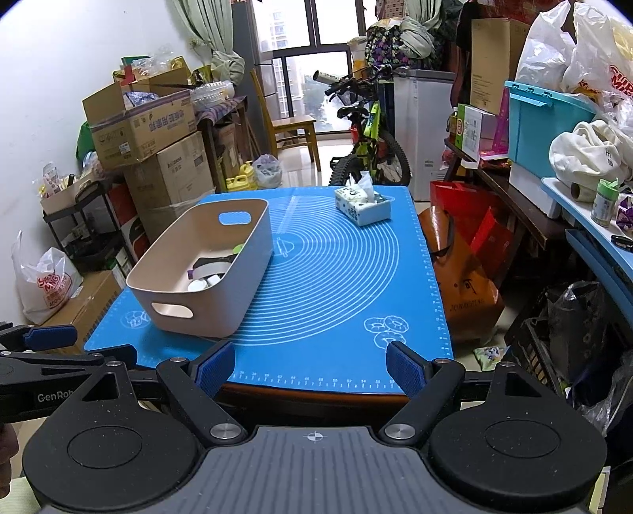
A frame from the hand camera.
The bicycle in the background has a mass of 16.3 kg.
Judging by the image, how wide do you think the tissue box @ (x=362, y=206) is, in inches? Leave out the unit.
Answer: 4.1
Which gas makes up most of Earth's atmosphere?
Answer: Nitrogen
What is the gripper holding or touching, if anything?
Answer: Nothing
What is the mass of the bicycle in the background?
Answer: The bicycle has a mass of 16.3 kg.
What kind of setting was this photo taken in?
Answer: It is a cluttered room in a home, with boxes and bags piled around a table.
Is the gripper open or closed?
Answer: Open
